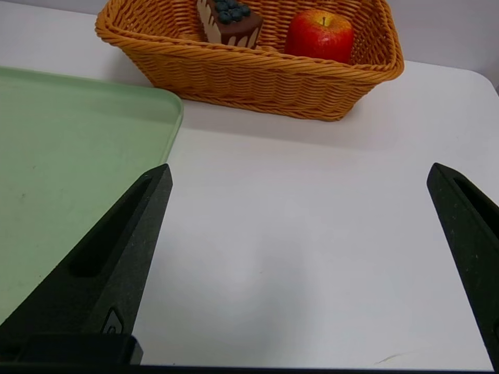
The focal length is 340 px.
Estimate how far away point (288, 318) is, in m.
0.24
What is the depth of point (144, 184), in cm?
11.1
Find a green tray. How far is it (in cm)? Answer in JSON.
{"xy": [73, 134], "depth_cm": 33.2}
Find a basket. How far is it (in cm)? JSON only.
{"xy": [258, 79], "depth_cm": 33.5}
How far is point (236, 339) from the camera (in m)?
0.23
